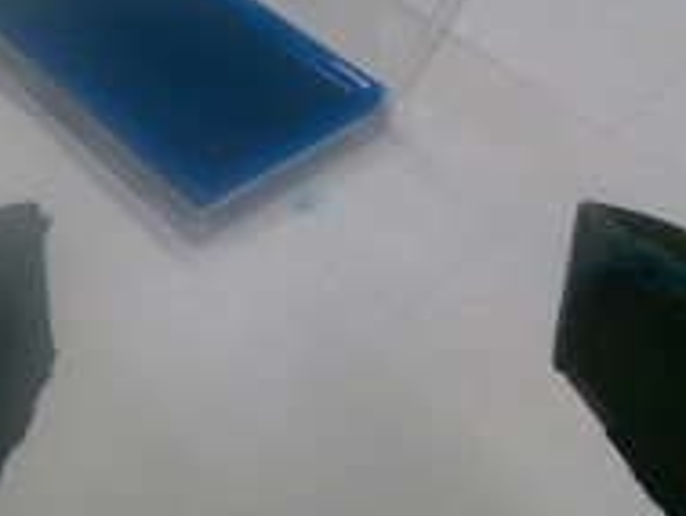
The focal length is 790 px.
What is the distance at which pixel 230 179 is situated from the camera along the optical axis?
0.221 meters

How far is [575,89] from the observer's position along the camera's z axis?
317 millimetres

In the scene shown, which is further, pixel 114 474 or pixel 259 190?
pixel 259 190

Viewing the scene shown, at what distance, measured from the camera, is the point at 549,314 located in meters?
0.236

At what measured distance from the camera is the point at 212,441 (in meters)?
0.184

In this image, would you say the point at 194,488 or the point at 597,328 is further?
the point at 194,488

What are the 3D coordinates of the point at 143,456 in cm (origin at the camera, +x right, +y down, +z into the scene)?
(-4.6, 4.5, 17.7)

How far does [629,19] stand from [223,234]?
0.232m

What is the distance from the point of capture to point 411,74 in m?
0.264

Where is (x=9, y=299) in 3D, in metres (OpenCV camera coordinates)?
(-0.035, 0.004, 0.080)

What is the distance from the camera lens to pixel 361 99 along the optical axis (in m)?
0.257

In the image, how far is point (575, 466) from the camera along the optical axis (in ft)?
0.667

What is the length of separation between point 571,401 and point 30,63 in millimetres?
186

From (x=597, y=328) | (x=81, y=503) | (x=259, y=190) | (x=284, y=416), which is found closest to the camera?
(x=597, y=328)

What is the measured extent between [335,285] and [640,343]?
13.9 cm

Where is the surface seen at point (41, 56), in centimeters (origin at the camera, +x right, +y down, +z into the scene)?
(-9.5, -6.4, 23.8)

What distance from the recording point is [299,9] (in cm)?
28.8

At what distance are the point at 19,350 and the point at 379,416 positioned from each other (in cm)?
12.7

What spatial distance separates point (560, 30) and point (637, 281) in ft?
0.915

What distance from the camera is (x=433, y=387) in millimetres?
209

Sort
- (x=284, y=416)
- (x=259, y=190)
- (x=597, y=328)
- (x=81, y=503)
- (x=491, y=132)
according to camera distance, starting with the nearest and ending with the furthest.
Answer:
(x=597, y=328)
(x=81, y=503)
(x=284, y=416)
(x=259, y=190)
(x=491, y=132)

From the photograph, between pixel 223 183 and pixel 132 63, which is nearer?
pixel 223 183
